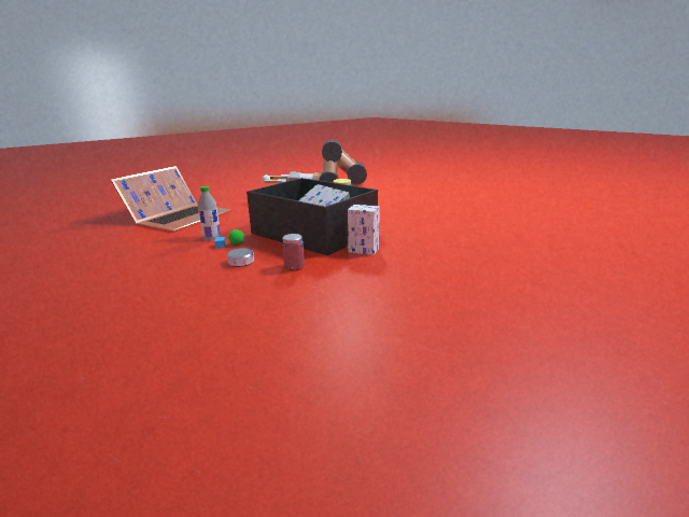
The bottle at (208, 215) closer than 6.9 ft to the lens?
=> yes
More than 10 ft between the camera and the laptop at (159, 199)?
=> no
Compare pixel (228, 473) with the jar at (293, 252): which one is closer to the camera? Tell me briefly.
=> Pixel (228, 473) is closer to the camera.
